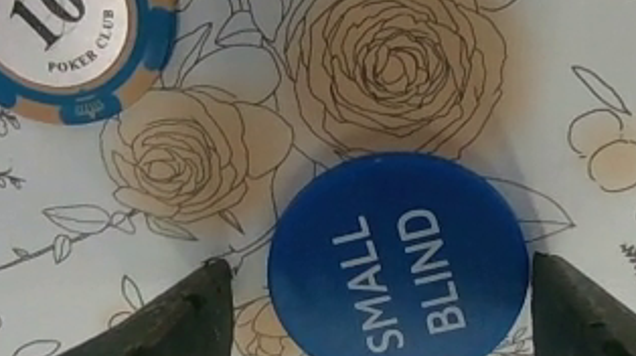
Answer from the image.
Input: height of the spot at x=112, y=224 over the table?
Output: Around 0.0 centimetres.
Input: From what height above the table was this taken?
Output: Around 13.2 centimetres.
